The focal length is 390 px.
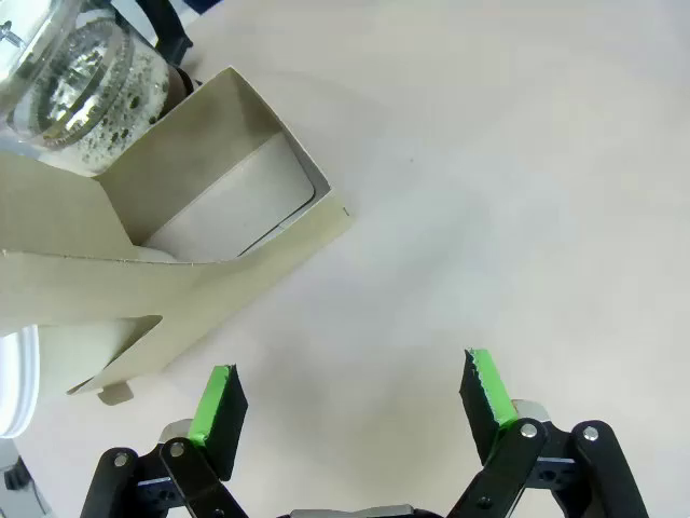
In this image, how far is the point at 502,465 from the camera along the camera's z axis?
77 millimetres

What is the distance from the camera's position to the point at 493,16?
248 millimetres

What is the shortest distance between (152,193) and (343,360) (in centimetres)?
16.7

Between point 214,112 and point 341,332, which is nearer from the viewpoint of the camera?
point 214,112

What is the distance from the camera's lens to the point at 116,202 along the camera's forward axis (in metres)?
0.221

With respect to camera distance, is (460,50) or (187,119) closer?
(187,119)

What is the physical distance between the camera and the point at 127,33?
0.541ft

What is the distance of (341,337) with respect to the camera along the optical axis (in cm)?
24.6

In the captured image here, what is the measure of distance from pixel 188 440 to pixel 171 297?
94 millimetres

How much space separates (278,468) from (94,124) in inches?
9.67

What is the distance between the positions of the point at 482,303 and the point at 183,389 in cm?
21.6

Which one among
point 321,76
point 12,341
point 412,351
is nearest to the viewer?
point 12,341

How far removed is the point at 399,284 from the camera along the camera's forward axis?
243 millimetres

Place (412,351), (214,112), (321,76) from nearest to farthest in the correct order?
(214,112), (412,351), (321,76)

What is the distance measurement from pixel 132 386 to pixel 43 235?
0.202m

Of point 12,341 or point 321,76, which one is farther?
point 321,76

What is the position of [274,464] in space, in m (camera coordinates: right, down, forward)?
(-0.049, 0.138, 0.244)

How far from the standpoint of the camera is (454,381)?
0.231m

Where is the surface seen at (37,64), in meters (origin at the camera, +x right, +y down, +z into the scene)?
(-0.144, -0.094, 0.124)

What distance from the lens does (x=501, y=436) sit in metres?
0.096

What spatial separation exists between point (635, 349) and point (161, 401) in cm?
34.5

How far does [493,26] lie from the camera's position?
0.811 feet

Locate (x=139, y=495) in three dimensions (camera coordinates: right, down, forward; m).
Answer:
(-0.055, 0.061, 0.081)
